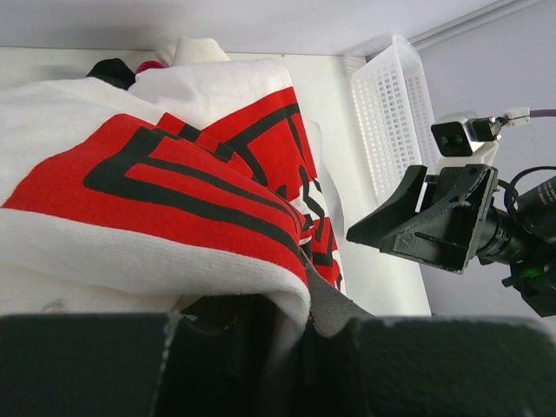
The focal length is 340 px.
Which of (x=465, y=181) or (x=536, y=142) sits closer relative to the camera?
(x=465, y=181)

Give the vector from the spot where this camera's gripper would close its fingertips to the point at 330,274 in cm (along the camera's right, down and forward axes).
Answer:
(3.4, 2.1, 6.1)

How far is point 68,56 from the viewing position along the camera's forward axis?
23.1cm

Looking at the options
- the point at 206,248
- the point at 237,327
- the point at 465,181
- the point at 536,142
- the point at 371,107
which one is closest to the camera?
the point at 237,327

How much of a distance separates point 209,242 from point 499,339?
0.068m

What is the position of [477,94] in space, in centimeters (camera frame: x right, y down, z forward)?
(44.4, -26.0, 76.4)

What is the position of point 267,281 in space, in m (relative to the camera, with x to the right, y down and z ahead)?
(-0.002, 0.016, 0.082)

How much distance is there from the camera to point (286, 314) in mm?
80

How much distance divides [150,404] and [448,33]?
88.7 cm

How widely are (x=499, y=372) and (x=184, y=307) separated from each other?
6.9cm

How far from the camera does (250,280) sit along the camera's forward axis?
83mm

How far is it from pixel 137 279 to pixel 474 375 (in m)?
0.079

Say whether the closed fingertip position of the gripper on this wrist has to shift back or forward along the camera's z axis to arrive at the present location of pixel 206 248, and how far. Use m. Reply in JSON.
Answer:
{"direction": "back", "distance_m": 0.062}

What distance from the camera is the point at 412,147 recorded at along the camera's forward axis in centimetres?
60.6

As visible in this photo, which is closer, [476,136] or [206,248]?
[206,248]

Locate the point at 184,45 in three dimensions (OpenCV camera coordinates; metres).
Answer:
(-0.060, -0.108, 0.226)

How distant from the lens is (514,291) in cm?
87.4

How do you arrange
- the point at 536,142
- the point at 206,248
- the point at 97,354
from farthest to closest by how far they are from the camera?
the point at 536,142 > the point at 206,248 > the point at 97,354

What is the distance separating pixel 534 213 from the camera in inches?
12.83

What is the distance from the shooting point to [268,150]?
0.661ft

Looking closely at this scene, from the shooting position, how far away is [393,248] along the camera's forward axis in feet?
0.922

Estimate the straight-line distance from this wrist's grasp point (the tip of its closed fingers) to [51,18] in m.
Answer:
0.182

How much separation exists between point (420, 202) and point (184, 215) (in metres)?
0.315

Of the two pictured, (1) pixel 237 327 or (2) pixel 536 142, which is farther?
(2) pixel 536 142

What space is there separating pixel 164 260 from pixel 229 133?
4.59 inches

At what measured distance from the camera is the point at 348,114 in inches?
25.11

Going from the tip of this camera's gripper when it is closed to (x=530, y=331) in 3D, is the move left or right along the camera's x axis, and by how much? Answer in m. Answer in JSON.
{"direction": "right", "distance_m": 0.028}
